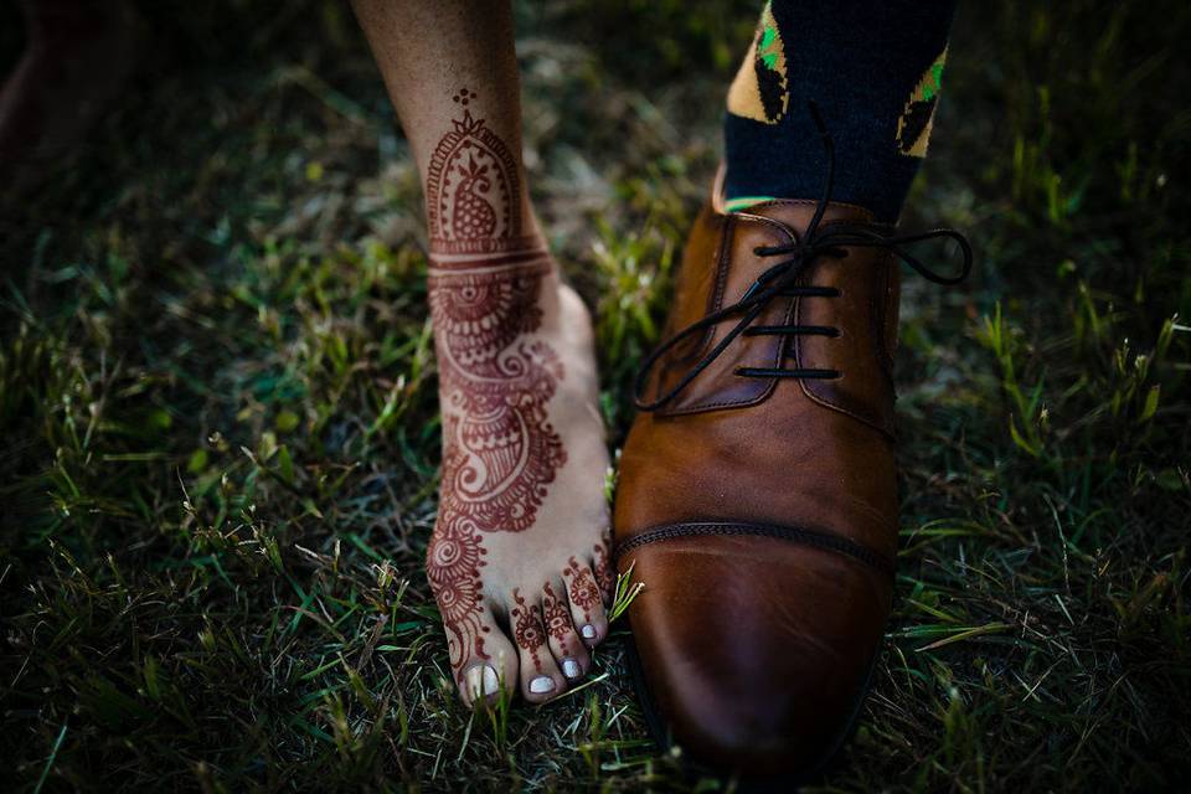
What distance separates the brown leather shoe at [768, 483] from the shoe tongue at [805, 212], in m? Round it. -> I get 0.12 m.
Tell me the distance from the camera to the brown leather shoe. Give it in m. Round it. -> Roughly 0.35 m from the viewpoint.
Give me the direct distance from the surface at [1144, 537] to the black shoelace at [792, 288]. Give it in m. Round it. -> ~0.19 m
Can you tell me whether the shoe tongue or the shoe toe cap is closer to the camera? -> The shoe toe cap is closer.
